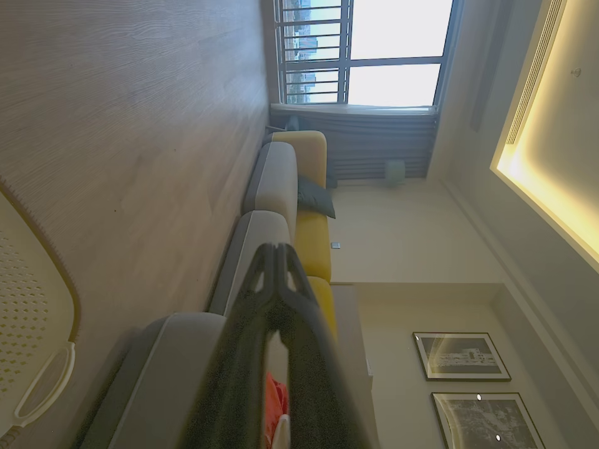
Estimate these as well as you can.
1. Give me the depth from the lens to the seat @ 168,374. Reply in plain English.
Around 0.67 metres.
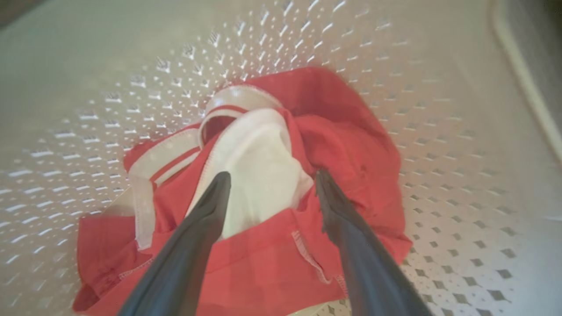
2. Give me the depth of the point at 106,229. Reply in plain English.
Around 0.16 metres.
